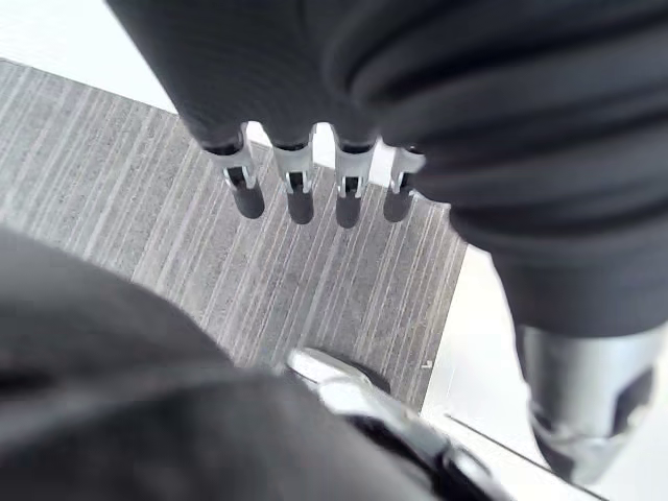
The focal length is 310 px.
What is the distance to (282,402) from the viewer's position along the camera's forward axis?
8.8cm

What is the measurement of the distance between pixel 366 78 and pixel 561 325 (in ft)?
0.247

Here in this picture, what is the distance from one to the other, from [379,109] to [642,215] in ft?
0.183

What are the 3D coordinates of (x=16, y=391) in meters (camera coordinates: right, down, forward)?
(-0.068, 0.028, 0.065)

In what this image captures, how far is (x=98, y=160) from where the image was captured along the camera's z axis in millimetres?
709

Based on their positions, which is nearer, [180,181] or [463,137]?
[463,137]

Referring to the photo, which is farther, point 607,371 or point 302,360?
point 302,360

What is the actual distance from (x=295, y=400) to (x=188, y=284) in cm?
67.3

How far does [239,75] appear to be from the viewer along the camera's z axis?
71 millimetres

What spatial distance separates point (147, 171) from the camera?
71.6 centimetres

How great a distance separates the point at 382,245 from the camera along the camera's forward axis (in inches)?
29.13

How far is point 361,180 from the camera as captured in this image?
0.149 metres

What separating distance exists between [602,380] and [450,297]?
67.7cm

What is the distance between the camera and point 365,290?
716 millimetres

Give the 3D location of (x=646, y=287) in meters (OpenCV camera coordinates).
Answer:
(0.066, 0.006, 0.069)

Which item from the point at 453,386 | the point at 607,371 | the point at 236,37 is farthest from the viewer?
the point at 453,386

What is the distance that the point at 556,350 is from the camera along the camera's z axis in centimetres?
8.5

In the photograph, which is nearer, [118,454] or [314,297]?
[118,454]

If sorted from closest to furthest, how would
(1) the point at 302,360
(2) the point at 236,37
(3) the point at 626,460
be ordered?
1. (2) the point at 236,37
2. (1) the point at 302,360
3. (3) the point at 626,460

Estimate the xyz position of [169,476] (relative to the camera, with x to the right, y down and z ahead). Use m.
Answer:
(-0.034, 0.043, 0.062)

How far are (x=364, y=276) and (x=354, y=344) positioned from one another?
0.507 feet

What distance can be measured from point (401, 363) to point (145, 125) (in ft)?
2.611

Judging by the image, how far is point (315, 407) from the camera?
0.093 meters
